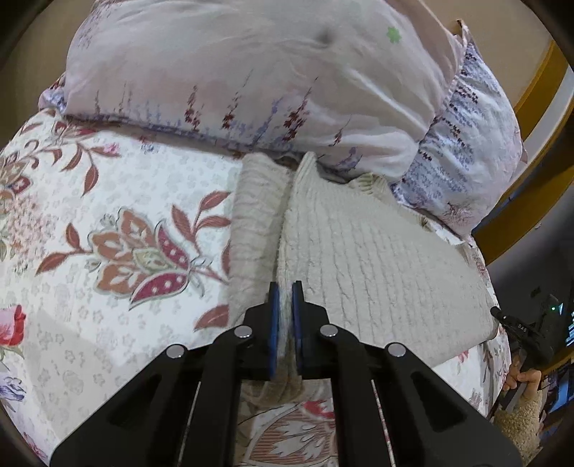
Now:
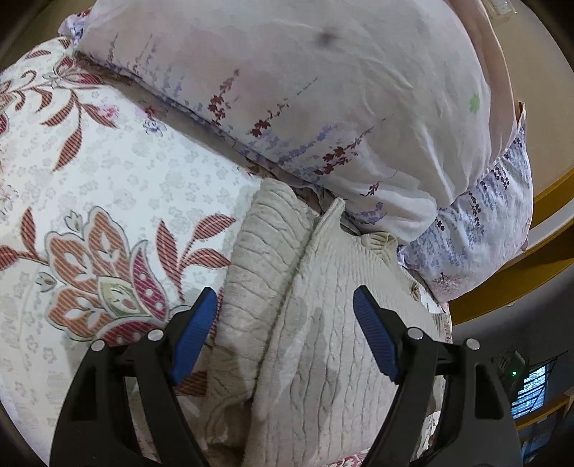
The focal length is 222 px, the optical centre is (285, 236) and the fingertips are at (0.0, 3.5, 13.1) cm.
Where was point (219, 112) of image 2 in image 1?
[194, 121]
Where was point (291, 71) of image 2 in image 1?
[232, 72]
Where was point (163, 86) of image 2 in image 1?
[146, 116]
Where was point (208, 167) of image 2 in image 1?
[199, 163]
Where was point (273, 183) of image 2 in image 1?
[250, 155]
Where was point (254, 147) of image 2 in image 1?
[230, 137]
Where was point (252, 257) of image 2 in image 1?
[244, 208]
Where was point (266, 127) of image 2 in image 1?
[232, 119]
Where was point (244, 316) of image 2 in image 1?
[246, 250]
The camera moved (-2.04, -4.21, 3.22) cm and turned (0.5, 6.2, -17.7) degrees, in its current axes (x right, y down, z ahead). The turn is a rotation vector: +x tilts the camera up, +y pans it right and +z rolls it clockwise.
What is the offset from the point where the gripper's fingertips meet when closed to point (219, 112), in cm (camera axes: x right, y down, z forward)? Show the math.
Match in image 1: (194, 121)
Lens distortion: too large to triangulate
Depth by eye ≈ 14.2 cm
Right of the camera ≈ -4.9 cm
Down from the camera ≈ -9.2 cm
Offset = (right, down, depth) - fingertips = (-4.9, -9.2, 14.2) - (0.0, 3.5, 13.1) = (-4.9, -12.7, 1.1) cm
Between the fingers? no
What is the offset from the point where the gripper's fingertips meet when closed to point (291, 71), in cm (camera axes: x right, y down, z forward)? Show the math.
Match in image 1: (232, 72)
Lens distortion: too large to triangulate
Depth by eye ≈ 11.1 cm
Right of the camera ≈ 0.4 cm
Down from the camera ≈ -10.3 cm
Offset = (right, down, depth) - fingertips = (0.4, -10.3, 11.1) - (0.0, 3.5, 13.1) = (0.4, -13.8, -2.0) cm
Between the fingers? no
